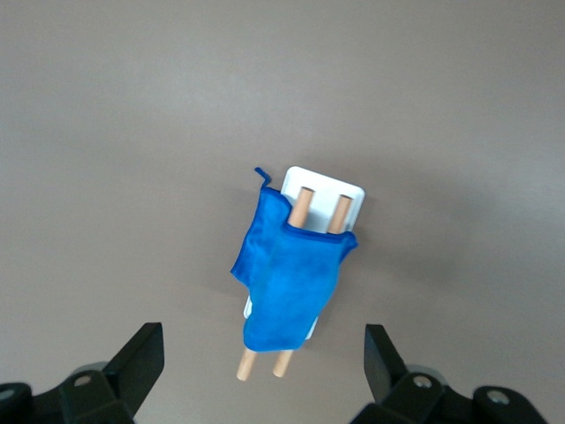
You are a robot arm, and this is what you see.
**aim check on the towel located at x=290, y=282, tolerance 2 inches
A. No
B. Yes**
B

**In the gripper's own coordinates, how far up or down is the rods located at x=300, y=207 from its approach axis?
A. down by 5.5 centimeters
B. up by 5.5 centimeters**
B

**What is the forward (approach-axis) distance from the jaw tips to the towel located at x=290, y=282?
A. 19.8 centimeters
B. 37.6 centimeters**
A

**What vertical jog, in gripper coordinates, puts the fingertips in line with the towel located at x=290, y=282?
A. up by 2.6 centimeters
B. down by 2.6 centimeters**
B

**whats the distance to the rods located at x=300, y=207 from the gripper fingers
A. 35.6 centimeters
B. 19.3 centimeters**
B

